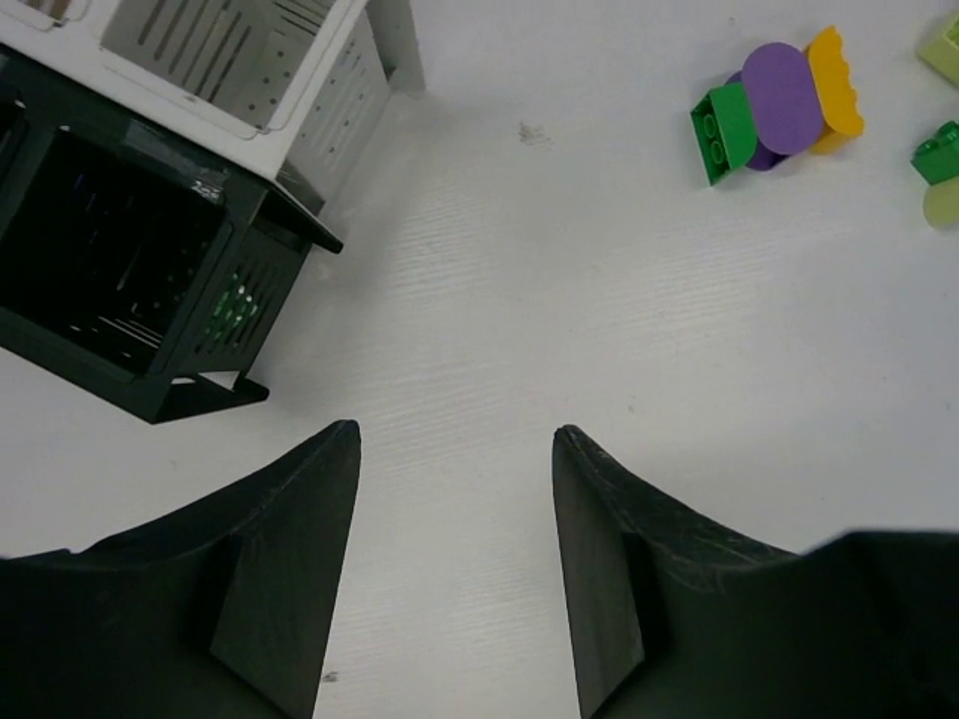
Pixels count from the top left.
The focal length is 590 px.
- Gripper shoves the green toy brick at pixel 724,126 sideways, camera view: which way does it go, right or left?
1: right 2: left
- 1
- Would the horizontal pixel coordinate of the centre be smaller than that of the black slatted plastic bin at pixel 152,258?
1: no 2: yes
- 1
